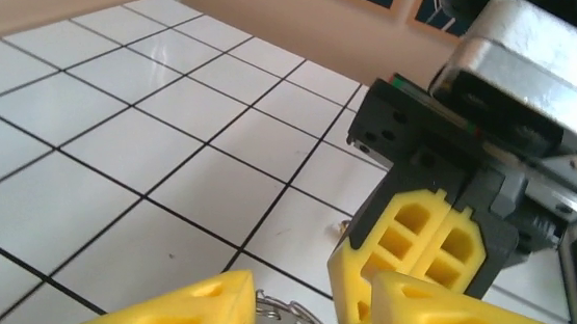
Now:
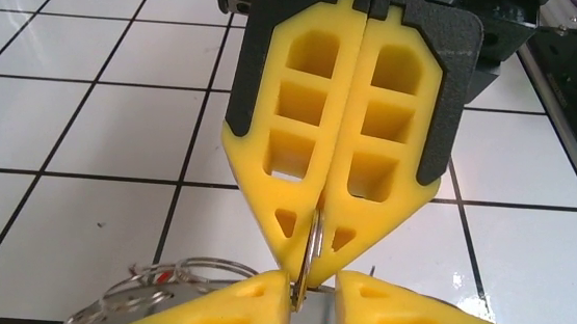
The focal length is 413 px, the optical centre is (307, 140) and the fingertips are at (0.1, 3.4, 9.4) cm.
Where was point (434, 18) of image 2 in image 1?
[490, 222]
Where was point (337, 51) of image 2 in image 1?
[426, 220]
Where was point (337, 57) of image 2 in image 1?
[425, 224]
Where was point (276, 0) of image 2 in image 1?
[401, 179]
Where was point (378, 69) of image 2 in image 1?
[447, 239]
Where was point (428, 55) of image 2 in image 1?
[480, 243]
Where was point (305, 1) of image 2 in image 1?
[417, 185]
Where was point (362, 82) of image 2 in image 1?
[435, 244]
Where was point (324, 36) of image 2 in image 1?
[422, 209]
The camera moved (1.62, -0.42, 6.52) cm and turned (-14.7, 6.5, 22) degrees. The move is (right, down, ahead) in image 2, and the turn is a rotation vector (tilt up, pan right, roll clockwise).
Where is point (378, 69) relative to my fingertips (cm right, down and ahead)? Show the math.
Match in image 1: (447, 239)
Lens distortion: too large to triangulate
Depth ≈ 10.1 cm
Right of the camera = (x - centre x) × depth / focal length = (378 - 307) × 10.1 / 413 = 1.7 cm
Down from the camera = (y - centre y) × depth / focal length = (69 - 140) × 10.1 / 413 = -1.7 cm
From the fingertips = (right, down, depth) - fingertips = (1.7, -1.7, 10.1) - (0.1, 3.4, 9.4) = (1.6, -5.1, 0.7) cm
Is that point where the fingertips would close? no
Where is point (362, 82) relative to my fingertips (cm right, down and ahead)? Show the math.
Match in image 1: (435, 244)
Lens distortion: too large to triangulate
Depth ≈ 9.4 cm
Right of the camera = (x - centre x) × depth / focal length = (362 - 307) × 9.4 / 413 = 1.3 cm
Down from the camera = (y - centre y) × depth / focal length = (82 - 140) × 9.4 / 413 = -1.3 cm
From the fingertips = (right, down, depth) - fingertips = (1.3, -1.3, 9.4) - (0.1, 3.4, 9.4) = (1.2, -4.7, 0.0) cm
Is that point where the fingertips would close? no
